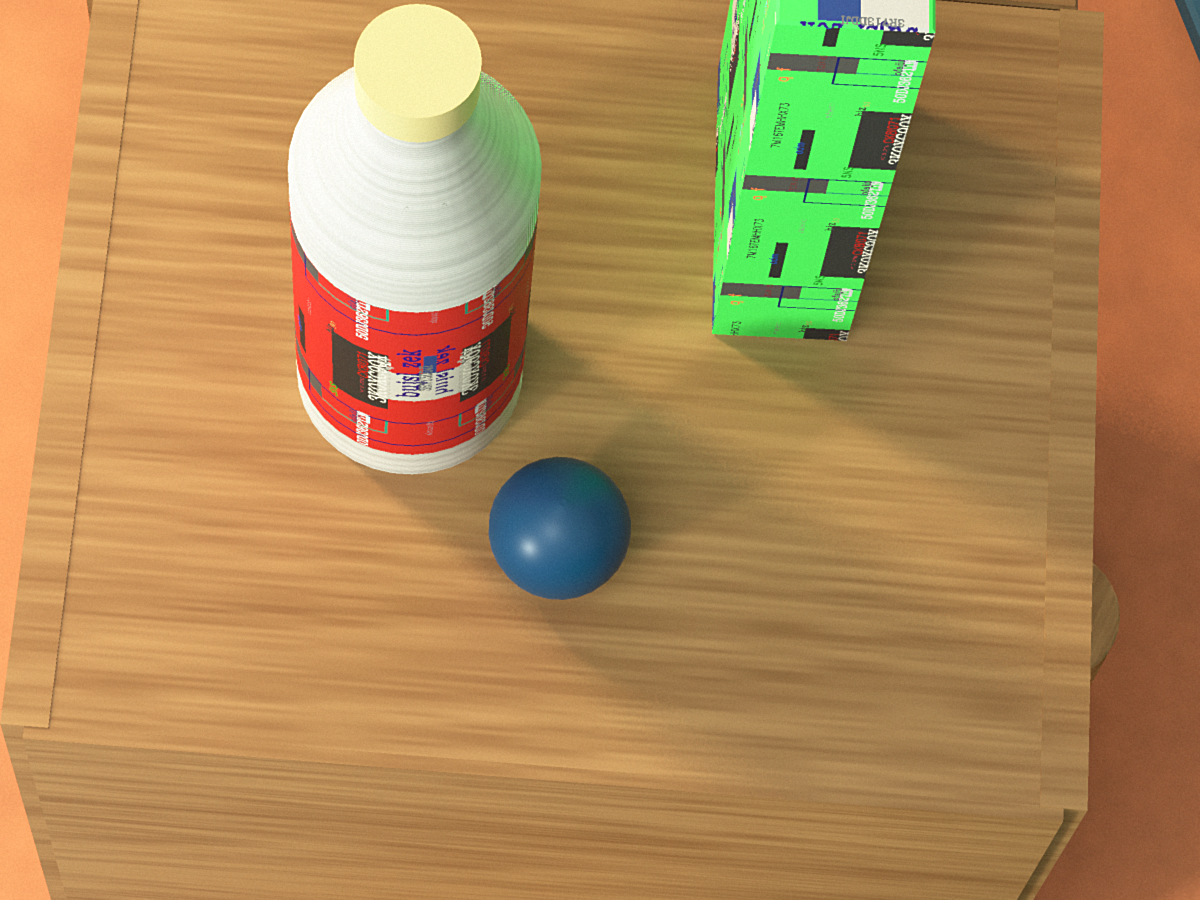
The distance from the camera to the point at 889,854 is 110 centimeters.
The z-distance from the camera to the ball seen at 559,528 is 104 centimeters.
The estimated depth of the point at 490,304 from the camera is 99 centimeters.
